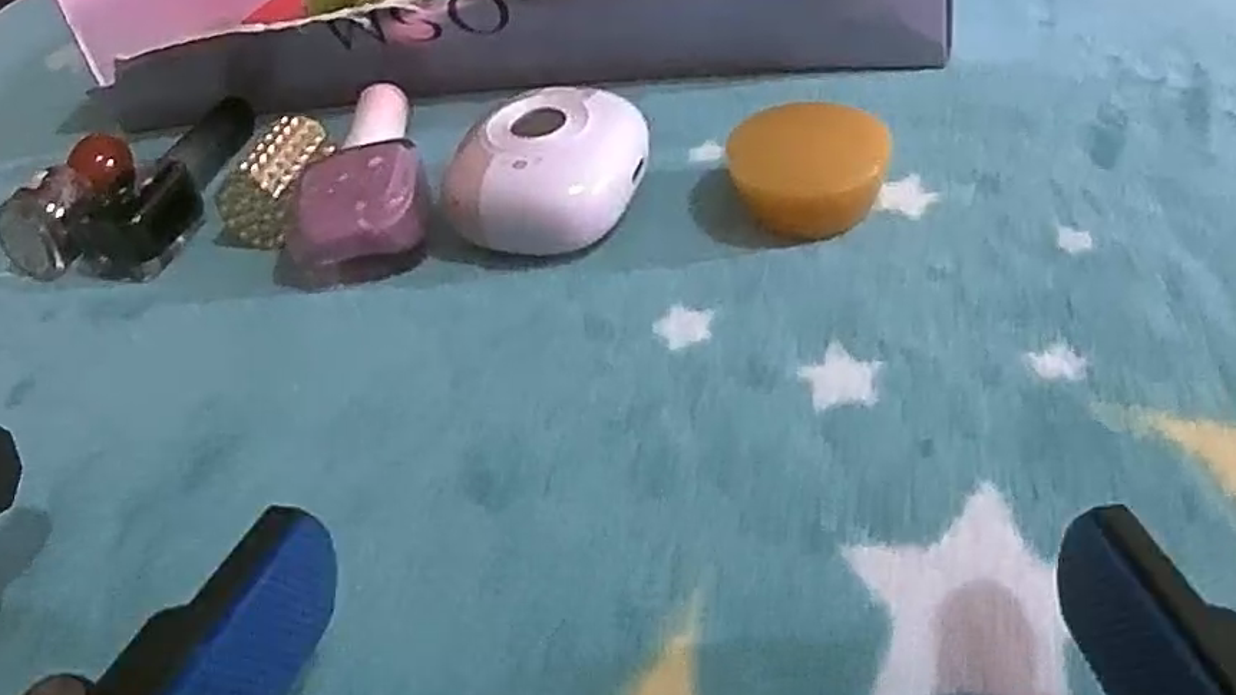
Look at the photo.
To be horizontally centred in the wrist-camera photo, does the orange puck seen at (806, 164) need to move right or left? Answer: left
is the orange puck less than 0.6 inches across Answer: No.
